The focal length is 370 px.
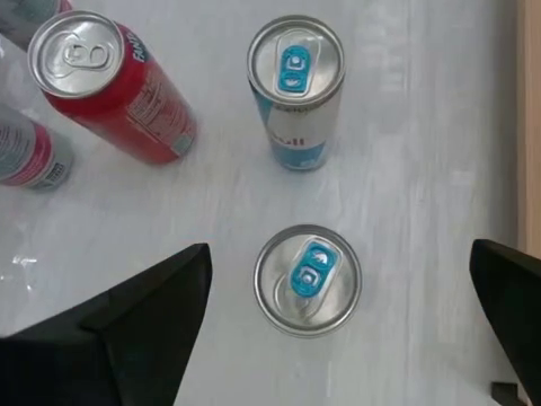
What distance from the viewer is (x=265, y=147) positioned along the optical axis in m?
0.328

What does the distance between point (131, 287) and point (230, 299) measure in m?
0.236

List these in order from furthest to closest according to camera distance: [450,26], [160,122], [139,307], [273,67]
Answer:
1. [450,26]
2. [160,122]
3. [273,67]
4. [139,307]

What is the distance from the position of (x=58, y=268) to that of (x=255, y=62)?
254 millimetres

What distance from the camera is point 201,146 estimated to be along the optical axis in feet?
1.096

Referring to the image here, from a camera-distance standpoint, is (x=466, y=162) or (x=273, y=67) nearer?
(x=273, y=67)

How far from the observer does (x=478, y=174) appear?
0.303m

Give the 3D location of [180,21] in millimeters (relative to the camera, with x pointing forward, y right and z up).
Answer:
(359, -85, 173)

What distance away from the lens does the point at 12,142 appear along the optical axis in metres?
0.275

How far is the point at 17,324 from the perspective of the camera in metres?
0.323

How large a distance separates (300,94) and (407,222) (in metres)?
0.170

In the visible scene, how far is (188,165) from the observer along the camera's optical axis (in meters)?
0.332

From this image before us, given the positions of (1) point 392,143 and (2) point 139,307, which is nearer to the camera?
(2) point 139,307

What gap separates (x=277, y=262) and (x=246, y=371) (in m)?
0.161

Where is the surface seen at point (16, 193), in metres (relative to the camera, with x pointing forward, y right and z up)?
(0.345, -0.223, 0.008)

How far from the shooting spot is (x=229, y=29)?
352 millimetres

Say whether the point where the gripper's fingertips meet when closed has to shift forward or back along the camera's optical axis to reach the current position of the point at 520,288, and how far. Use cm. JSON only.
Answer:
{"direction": "back", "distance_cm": 2.8}

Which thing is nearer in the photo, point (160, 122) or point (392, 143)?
point (160, 122)

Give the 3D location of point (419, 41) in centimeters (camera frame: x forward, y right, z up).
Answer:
(33.1, 14.0, 15.2)

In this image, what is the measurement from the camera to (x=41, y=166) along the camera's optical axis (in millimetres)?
308

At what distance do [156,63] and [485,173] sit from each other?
0.898 feet

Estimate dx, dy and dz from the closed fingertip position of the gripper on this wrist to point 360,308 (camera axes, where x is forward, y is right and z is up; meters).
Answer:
(0.187, 0.052, -0.067)

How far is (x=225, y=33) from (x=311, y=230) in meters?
0.253

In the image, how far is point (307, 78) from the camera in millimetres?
187

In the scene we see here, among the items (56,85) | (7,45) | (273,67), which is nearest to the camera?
(273,67)

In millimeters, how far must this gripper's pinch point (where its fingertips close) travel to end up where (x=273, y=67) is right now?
122

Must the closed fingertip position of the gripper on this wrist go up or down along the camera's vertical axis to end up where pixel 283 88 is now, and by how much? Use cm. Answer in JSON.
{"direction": "up", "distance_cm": 7.7}
